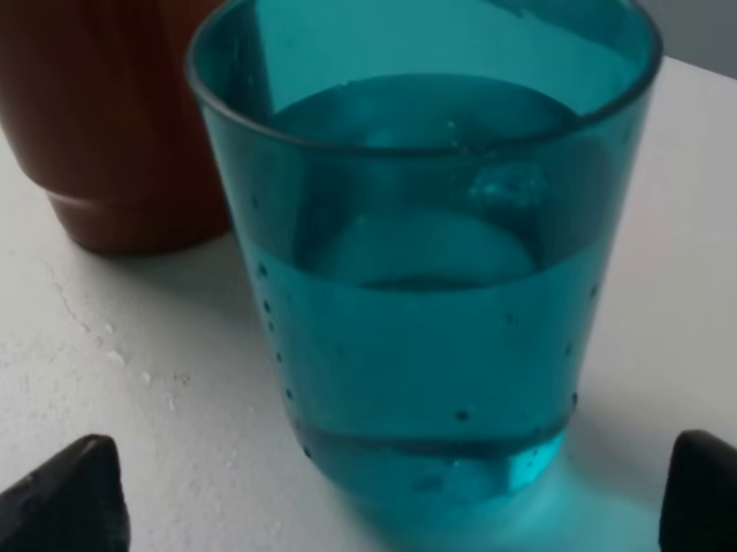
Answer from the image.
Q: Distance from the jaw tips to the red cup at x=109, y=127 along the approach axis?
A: 9.5 centimetres.
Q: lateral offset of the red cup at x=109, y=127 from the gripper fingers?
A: Left 7.0 centimetres.
